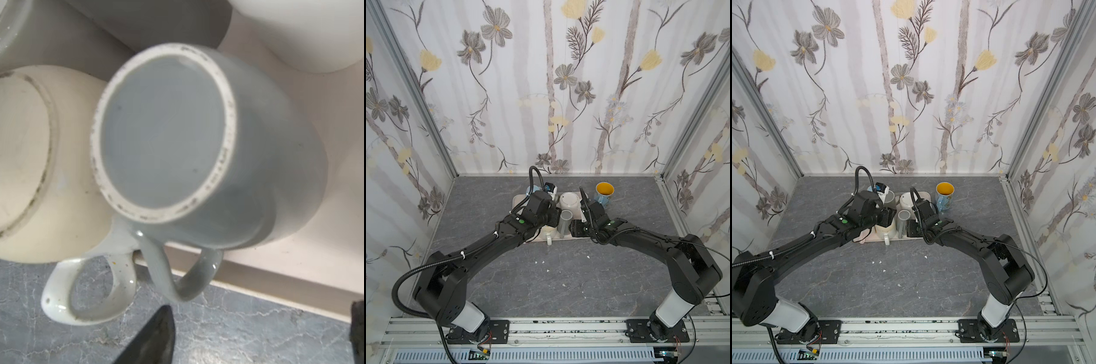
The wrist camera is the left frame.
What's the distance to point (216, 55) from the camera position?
9 centimeters
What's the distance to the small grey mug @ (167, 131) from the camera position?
9 centimeters
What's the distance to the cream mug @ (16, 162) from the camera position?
14 centimeters
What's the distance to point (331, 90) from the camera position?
16 centimeters
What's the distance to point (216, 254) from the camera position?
17 centimeters
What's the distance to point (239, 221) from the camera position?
10 centimeters
